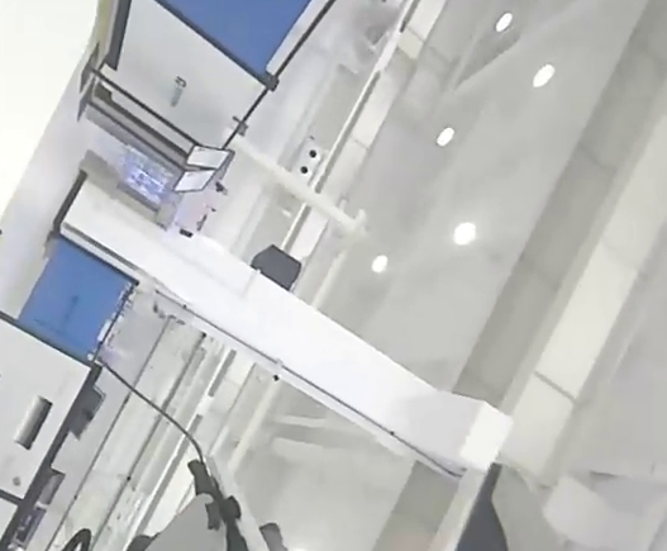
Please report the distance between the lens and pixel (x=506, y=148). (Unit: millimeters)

I'd say 7427 mm.

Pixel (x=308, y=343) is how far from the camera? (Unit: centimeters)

It's 528.8 cm away.

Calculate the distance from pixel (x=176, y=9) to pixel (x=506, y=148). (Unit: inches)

193.5 in

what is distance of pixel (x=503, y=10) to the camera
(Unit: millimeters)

Its depth is about 8580 mm.

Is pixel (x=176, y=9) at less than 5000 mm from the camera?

Yes.

